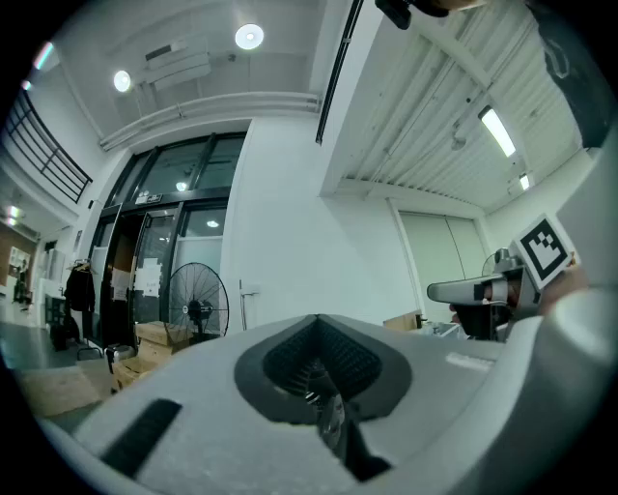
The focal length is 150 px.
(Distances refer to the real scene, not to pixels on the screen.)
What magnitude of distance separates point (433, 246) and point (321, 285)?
2281 mm

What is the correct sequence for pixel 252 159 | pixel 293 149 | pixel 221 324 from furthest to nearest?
pixel 293 149 → pixel 252 159 → pixel 221 324

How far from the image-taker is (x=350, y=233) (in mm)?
1775

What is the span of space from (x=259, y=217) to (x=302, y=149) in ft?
4.782

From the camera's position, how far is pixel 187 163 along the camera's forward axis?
2.099 m

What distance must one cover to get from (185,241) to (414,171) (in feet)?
11.542

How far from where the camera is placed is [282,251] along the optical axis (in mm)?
1540

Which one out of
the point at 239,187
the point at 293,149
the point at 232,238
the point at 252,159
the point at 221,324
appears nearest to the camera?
the point at 221,324

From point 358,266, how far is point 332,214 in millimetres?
725

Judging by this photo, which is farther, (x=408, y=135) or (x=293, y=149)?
(x=293, y=149)

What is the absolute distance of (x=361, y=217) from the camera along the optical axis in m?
1.904

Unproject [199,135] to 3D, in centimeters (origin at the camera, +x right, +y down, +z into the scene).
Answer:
(-249.0, -241.5, 227.7)

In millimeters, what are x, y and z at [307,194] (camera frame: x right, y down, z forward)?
(-64, -663, 1855)

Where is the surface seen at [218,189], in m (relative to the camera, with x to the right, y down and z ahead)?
(-1.398, -0.826, 1.885)

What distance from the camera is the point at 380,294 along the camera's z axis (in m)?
1.576

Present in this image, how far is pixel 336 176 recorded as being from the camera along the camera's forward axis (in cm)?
158.8

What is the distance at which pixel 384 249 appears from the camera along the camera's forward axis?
179.9cm

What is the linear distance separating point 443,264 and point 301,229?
2.638m

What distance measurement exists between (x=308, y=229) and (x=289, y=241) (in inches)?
10.55

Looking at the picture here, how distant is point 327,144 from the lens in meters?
1.384

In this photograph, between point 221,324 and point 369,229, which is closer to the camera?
point 221,324

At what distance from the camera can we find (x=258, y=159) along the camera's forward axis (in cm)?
194.1

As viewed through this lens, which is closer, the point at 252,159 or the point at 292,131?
the point at 252,159
